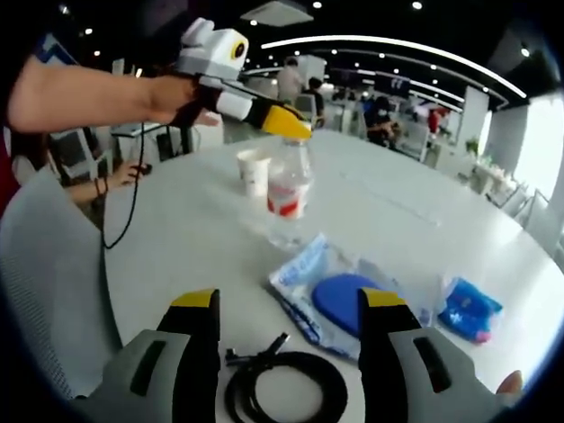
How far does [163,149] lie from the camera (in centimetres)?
153.4

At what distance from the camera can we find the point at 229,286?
22.0cm

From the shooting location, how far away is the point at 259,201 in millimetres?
383

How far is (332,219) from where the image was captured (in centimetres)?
34.7

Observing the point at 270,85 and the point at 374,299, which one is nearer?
the point at 374,299

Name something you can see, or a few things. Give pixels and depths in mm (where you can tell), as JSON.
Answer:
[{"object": "table", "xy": [201, 229], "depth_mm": 300}, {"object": "cable", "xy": [282, 391]}]

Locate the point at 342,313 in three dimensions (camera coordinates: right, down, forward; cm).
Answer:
(6.7, 11.4, 18.4)

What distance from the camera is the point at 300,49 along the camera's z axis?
3.659 m

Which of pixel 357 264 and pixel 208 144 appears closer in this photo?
pixel 357 264

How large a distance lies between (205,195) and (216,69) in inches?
10.79

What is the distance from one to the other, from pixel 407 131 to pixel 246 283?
3.089 meters

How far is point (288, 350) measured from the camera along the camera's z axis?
6.22 inches

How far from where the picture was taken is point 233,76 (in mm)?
197

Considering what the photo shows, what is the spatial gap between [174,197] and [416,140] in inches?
120.59

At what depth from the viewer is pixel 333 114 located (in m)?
3.269

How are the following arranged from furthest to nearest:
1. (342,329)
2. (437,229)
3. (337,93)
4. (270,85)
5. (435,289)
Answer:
(270,85) → (337,93) → (437,229) → (435,289) → (342,329)

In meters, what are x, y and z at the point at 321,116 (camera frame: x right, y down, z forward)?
(0.607, -1.466, 2.653)

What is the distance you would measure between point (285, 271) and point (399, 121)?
10.187 ft
